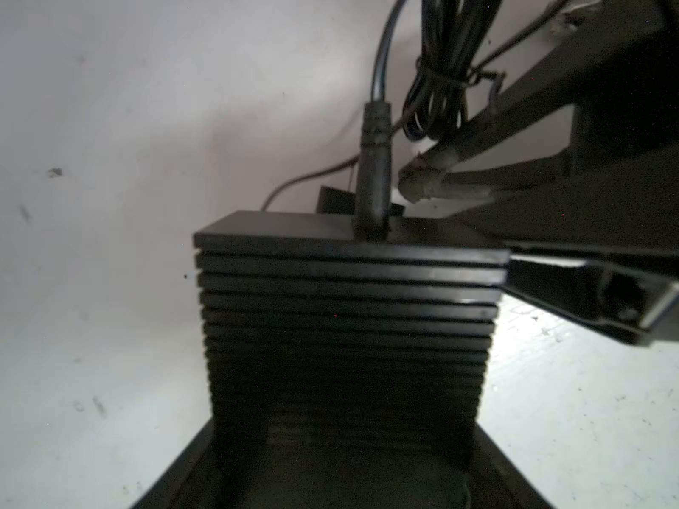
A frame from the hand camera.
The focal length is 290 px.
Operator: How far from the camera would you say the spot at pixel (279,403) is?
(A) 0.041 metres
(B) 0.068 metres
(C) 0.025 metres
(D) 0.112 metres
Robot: B
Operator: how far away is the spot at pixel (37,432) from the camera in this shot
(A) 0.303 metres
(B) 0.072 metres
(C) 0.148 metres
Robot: C
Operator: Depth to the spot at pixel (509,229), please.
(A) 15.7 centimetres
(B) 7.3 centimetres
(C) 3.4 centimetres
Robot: B
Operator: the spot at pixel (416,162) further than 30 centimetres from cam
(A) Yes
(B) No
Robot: B
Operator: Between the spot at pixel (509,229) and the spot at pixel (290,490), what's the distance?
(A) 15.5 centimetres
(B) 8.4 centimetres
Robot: B
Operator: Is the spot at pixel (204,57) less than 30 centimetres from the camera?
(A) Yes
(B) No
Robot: A
